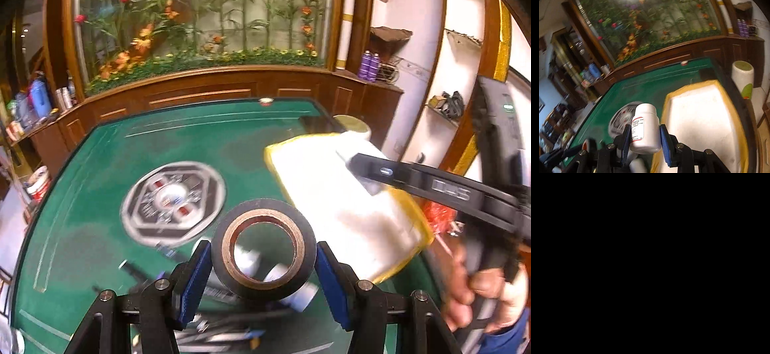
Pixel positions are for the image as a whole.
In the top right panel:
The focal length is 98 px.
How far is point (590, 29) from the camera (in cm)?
110.6
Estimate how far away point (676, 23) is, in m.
0.88
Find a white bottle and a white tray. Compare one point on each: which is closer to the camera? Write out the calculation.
White bottle: at (644, 129), depth ≈ 10.1 cm
White tray: at (702, 124), depth ≈ 22.2 cm
Compare the depths: 10.1 < 22.2
Closer: white bottle
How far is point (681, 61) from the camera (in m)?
0.54
